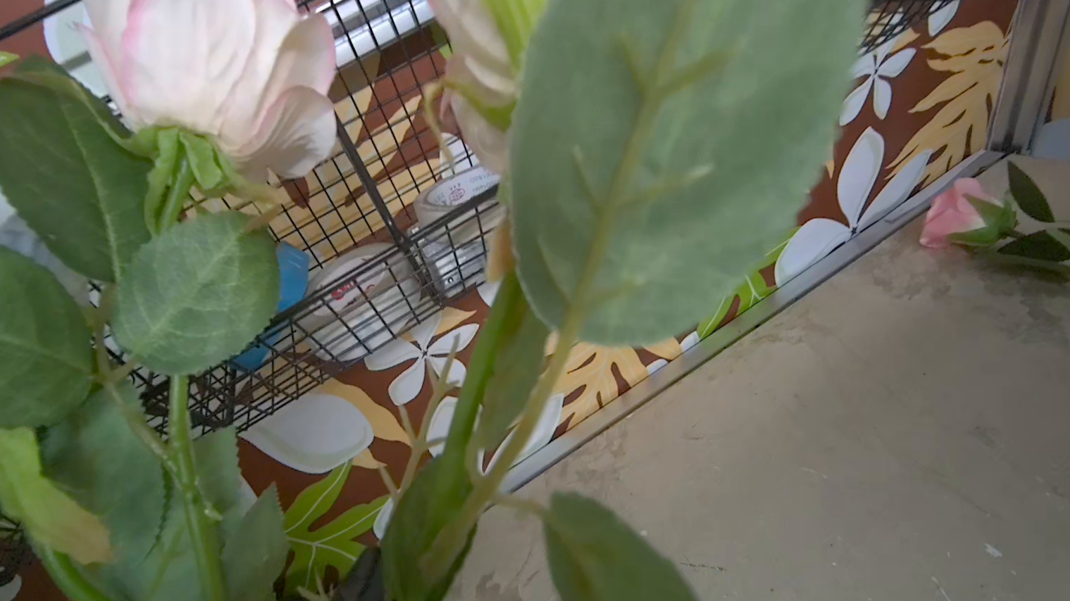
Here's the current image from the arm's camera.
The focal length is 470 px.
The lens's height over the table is 39.1 cm.
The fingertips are 30.1 cm off the table.
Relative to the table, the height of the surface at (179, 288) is 35.5 cm.
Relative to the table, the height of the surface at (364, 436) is 11.5 cm.
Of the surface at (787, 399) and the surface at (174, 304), the surface at (174, 304) is higher.
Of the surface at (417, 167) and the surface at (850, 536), the surface at (417, 167) is higher.
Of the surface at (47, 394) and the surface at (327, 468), the surface at (47, 394) is higher.
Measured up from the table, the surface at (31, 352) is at 36.4 cm.
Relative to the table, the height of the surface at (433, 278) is 28.7 cm.
